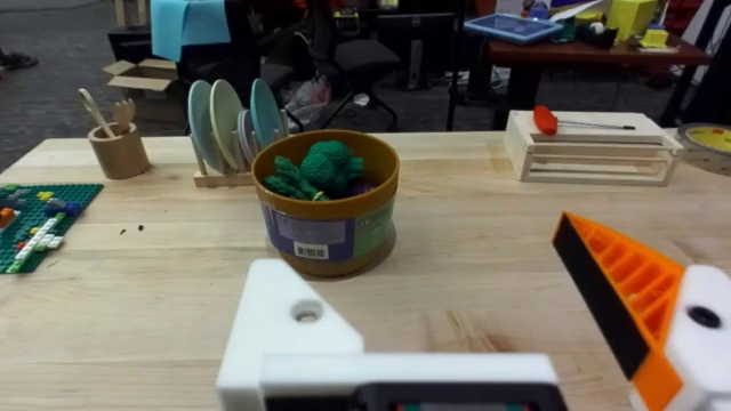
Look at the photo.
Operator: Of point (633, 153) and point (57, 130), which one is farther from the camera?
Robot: Point (57, 130)
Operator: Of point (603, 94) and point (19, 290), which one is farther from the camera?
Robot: Point (603, 94)
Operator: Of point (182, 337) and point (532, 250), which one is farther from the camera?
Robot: Point (532, 250)
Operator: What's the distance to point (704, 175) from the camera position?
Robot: 55.0 cm
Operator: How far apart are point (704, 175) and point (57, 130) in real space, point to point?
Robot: 327.3 cm
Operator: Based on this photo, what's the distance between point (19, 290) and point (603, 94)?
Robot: 348.0 cm
